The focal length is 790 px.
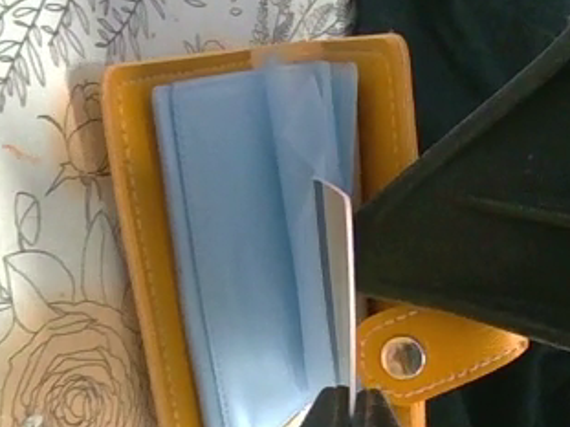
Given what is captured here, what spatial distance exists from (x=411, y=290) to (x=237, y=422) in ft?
0.164

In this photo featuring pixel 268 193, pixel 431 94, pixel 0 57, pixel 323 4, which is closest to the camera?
pixel 0 57

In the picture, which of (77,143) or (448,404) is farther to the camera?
(448,404)

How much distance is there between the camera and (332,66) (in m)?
0.176

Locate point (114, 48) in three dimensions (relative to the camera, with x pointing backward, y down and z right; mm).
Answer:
(-175, -34, -35)

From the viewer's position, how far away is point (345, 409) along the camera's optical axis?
0.125 metres

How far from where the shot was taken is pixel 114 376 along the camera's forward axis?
0.174 m

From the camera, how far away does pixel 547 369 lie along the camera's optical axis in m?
0.285

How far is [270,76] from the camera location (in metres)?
0.172

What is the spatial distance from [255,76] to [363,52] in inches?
1.01

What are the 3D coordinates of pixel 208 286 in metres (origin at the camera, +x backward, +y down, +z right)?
(-0.169, 0.016, -0.016)

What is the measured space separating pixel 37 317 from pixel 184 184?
3.9 centimetres

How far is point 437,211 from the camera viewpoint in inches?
6.13

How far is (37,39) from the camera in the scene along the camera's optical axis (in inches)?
6.25

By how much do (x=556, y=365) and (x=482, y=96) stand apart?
105mm

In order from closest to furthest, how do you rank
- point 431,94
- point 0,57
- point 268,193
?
point 0,57 → point 268,193 → point 431,94

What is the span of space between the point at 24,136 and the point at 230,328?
0.056m

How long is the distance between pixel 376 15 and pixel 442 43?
0.087 ft

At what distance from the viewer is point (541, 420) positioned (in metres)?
0.277

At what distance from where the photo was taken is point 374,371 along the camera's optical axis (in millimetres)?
166

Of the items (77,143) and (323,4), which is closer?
(77,143)

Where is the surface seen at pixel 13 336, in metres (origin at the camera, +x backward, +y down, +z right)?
(-0.153, 0.024, -0.051)

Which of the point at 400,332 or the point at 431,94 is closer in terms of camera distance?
the point at 400,332
